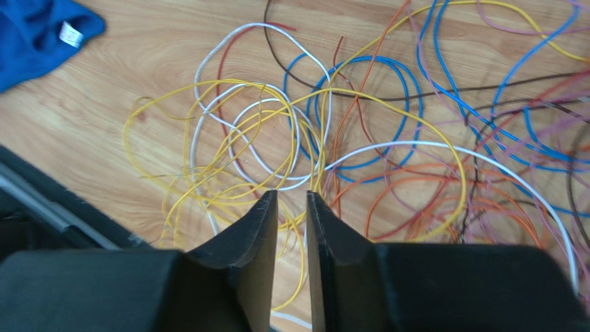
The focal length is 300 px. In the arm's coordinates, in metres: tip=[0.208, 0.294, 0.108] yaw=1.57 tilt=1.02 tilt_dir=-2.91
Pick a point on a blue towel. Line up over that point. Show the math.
Blue towel: pixel (35, 51)
Where the gripper would land: (333, 196)
Gap right in the picture ≈ -0.362 m
Gap up in the picture ≈ 0.181 m
Picture right, in the arm's axes = (cos(yaw), sin(yaw)) = (cos(1.57), sin(1.57)) = (0.001, 1.000)
Picture up, in the arm's axes = (-sin(yaw), cos(yaw)) = (-1.000, 0.001)
Move = gap right * picture right + gap up * picture up = -0.362 * (0.001, 1.000) + 0.181 * (-1.000, 0.001) = (-0.181, -0.362) m
New position = tip + move = (0.208, 0.294) + (-0.181, -0.362) = (0.027, -0.068) m
Distance to move = sqrt((-0.181)^2 + (-0.362)^2) = 0.405 m
Lined up before moving (within 0.02 m)? 0.405 >= 0.02, so no
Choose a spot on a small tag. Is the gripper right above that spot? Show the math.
Small tag: pixel (70, 36)
Where the gripper would land: (333, 196)
Gap right in the picture ≈ -0.297 m
Gap up in the picture ≈ 0.186 m
Picture right, in the arm's axes = (cos(yaw), sin(yaw)) = (cos(1.57), sin(1.57)) = (0.001, 1.000)
Picture up, in the arm's axes = (-sin(yaw), cos(yaw)) = (-1.000, 0.001)
Move = gap right * picture right + gap up * picture up = -0.297 * (0.001, 1.000) + 0.186 * (-1.000, 0.001) = (-0.186, -0.297) m
New position = tip + move = (0.208, 0.294) + (-0.186, -0.297) = (0.022, -0.003) m
Distance to move = sqrt((-0.186)^2 + (-0.297)^2) = 0.350 m
Lined up (within 0.02 m)? 0.350 >= 0.02, so no
